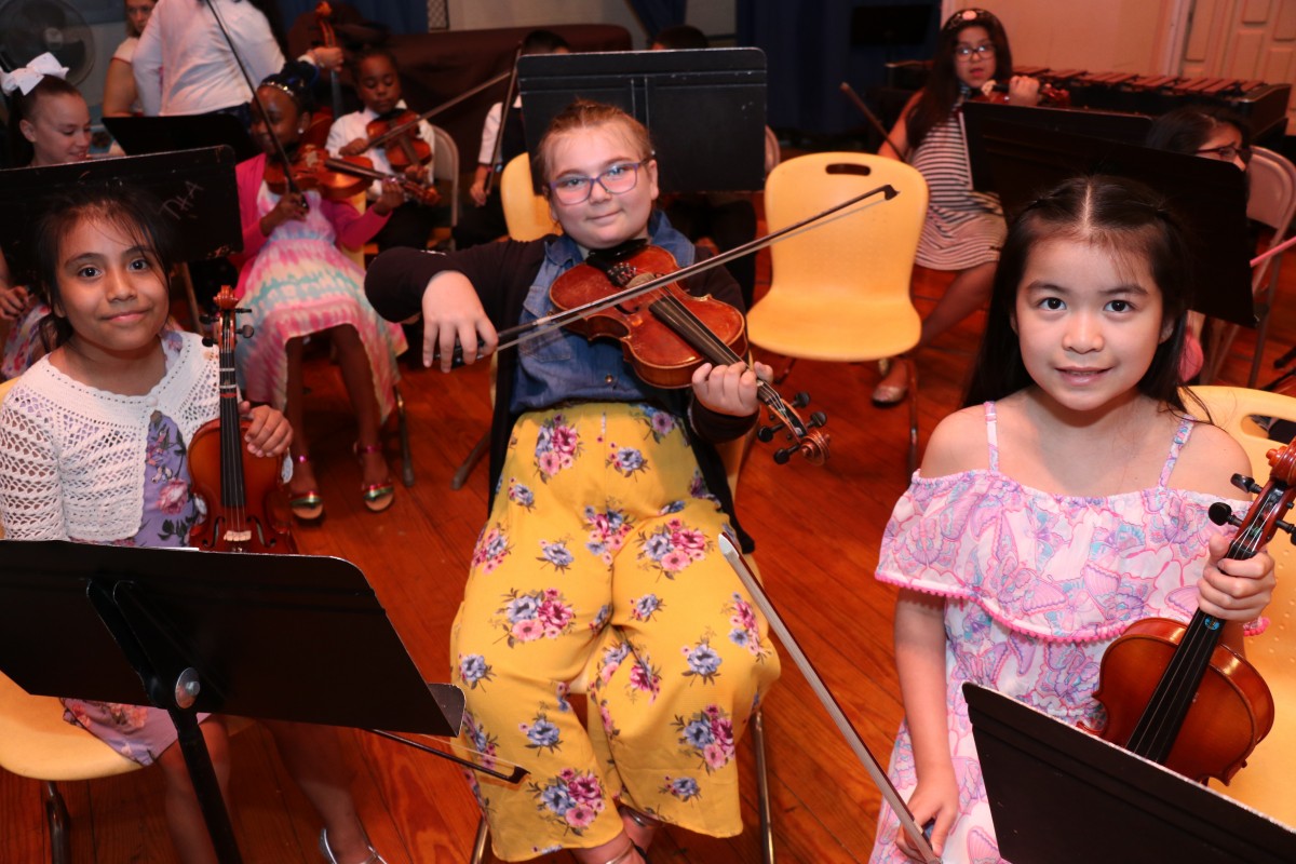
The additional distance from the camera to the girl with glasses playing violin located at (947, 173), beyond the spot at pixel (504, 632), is 1.46 meters.
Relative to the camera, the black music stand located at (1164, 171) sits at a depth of 2.46 meters.
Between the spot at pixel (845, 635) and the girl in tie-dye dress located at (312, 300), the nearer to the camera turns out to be the spot at pixel (845, 635).
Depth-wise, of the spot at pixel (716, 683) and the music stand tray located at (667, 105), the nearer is the spot at pixel (716, 683).
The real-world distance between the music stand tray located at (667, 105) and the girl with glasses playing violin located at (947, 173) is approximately 0.99 meters.
